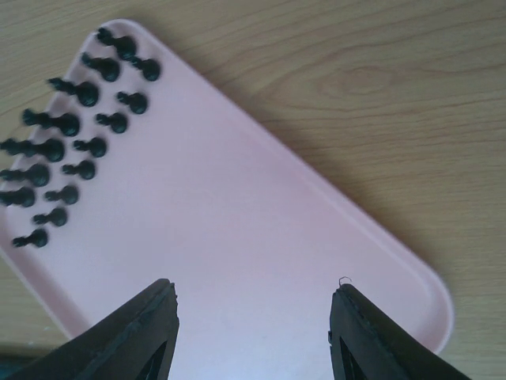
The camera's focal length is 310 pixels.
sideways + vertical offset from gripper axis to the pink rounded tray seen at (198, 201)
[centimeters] left: 4.2 / down: 3.0
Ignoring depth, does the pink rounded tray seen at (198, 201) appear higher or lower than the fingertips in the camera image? higher
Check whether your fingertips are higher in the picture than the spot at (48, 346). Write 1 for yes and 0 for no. 1
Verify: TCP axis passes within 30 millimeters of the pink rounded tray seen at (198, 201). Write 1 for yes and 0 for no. 0
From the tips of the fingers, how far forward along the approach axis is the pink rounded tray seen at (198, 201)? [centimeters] 12.1
